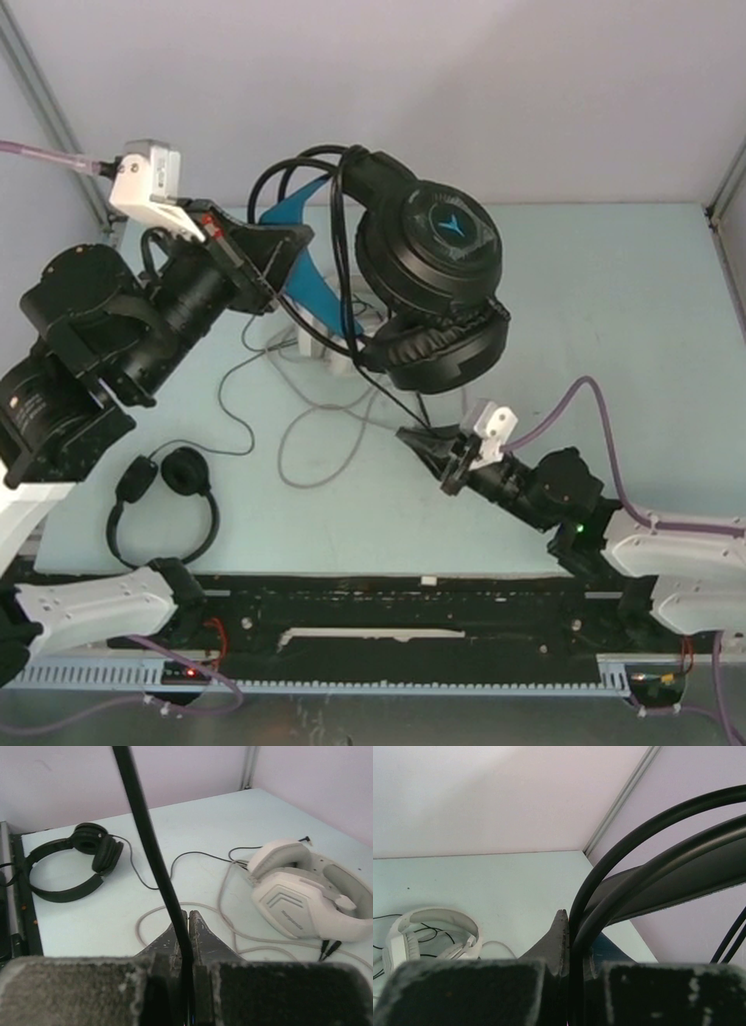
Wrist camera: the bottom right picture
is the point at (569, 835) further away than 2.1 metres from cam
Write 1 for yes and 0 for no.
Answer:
0
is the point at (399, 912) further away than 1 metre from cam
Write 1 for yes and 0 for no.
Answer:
0
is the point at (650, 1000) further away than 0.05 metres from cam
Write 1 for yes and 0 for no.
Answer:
0
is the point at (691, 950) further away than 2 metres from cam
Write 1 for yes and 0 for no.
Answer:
0
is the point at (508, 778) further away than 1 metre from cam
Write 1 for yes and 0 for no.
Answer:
0
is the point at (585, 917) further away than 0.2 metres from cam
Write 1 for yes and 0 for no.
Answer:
0
